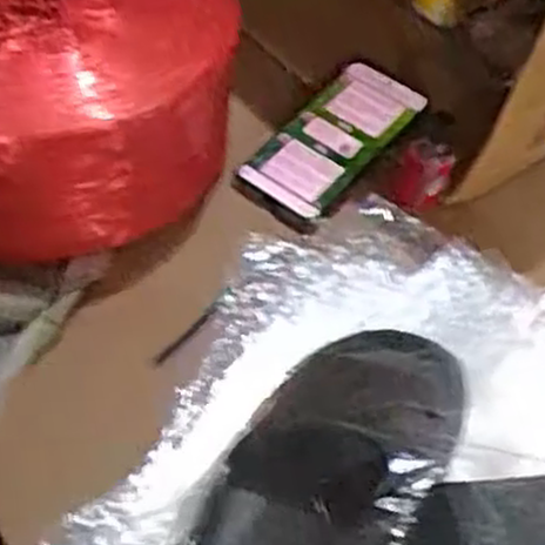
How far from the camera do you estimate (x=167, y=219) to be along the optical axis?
653 millimetres

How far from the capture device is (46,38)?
0.583 meters

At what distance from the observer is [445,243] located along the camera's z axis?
2.117 ft

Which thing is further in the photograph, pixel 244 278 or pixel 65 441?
pixel 65 441

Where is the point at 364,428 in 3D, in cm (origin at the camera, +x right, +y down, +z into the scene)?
(4.6, 7.7, 45.9)

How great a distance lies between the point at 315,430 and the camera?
1.531ft

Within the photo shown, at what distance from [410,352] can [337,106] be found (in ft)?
0.857

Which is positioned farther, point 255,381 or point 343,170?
point 343,170

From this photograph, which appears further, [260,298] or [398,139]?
[398,139]

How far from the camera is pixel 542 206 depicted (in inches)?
31.97

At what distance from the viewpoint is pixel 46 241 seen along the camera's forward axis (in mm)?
623

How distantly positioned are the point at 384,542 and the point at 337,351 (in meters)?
0.144

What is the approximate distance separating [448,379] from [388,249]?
5.55 inches

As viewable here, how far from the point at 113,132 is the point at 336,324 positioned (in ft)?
0.619

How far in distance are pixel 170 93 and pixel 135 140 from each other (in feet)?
0.117

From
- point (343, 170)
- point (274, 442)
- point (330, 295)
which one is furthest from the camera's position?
point (343, 170)

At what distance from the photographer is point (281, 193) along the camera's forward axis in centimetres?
69.4

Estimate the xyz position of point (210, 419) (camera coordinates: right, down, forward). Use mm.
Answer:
(-37, 89, 550)

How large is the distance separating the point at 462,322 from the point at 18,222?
301 mm

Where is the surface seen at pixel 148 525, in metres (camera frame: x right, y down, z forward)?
(-0.069, 0.140, 0.503)

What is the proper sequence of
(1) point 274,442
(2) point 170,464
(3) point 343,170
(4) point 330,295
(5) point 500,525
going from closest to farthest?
(5) point 500,525 → (1) point 274,442 → (2) point 170,464 → (4) point 330,295 → (3) point 343,170

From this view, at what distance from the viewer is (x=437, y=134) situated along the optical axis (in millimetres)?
671

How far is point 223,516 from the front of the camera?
0.485m
